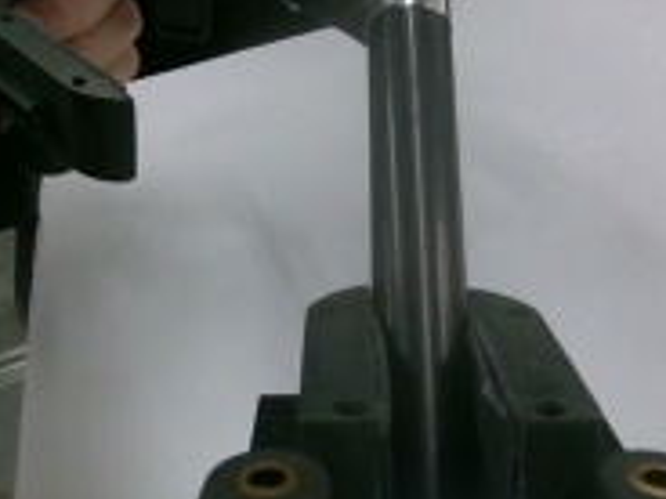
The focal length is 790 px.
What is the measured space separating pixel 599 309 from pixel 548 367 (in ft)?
0.643

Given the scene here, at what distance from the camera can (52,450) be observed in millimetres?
262

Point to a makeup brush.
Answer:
(414, 236)

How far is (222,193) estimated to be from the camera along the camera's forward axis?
0.378 meters

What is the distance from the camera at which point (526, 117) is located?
1.241 ft

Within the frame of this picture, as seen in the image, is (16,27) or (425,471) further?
(16,27)

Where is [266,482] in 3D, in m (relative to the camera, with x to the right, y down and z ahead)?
(-0.006, 0.021, 0.069)

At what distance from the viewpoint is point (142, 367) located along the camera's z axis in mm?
289

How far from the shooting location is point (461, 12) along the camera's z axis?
49.9cm

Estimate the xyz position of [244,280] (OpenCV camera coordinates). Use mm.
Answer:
(-35, 13, 319)

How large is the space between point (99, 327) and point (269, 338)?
0.074 meters

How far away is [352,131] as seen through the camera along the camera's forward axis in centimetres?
40.0

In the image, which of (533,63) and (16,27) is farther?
(533,63)

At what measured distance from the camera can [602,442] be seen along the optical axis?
0.234 ft

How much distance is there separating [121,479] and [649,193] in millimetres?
224

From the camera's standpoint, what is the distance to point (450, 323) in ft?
0.303

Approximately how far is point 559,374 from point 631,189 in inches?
10.11

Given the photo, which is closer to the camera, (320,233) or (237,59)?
(320,233)
